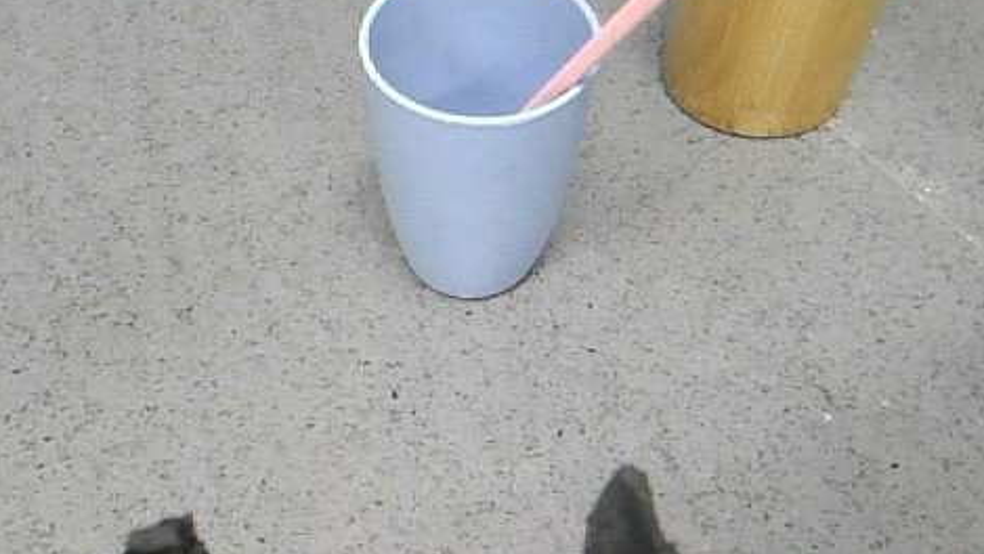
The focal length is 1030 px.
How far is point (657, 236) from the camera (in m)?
0.422
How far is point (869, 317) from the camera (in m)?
0.396
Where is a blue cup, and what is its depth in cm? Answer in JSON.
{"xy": [464, 40], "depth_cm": 37.1}
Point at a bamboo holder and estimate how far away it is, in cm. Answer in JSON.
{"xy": [773, 26], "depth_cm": 40.6}
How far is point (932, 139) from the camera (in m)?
0.449
